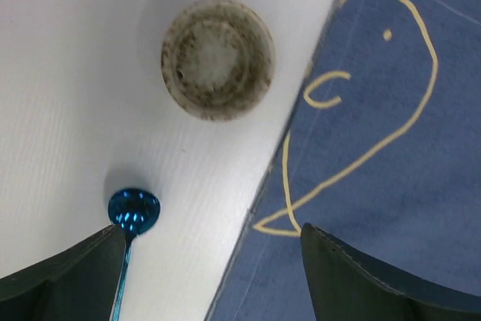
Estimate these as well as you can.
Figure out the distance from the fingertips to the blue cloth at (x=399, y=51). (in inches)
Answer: about 8.8 in
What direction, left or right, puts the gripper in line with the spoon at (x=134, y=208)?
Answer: left
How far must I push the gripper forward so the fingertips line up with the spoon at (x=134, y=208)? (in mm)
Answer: about 65 mm
